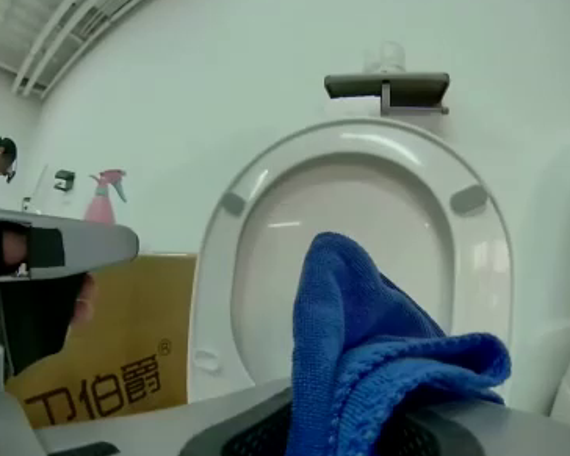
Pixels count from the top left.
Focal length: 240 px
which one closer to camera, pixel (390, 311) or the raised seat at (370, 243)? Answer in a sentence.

Of the raised seat at (370, 243) and pixel (390, 311), the one nearer the lens is pixel (390, 311).

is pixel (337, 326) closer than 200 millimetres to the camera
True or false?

true

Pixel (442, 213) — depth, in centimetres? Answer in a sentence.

Looking through the camera, pixel (442, 213) is about 20.8 centimetres away.

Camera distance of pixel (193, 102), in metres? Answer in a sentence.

The depth of pixel (193, 102) is 0.889 metres.

